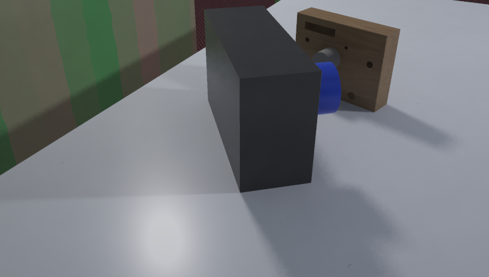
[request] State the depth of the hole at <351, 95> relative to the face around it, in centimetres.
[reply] approx. 0.4cm
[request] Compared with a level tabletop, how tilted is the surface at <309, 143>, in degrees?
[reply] approx. 90°
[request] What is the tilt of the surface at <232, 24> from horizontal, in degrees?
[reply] approx. 0°
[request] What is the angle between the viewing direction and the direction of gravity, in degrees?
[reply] approx. 58°
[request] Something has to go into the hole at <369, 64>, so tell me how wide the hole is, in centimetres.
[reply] approx. 0.7cm
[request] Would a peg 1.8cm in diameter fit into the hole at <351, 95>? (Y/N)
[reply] N
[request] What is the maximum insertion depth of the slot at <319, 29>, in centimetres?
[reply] approx. 0.9cm
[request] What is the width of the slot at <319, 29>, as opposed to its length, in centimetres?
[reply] approx. 0.9cm
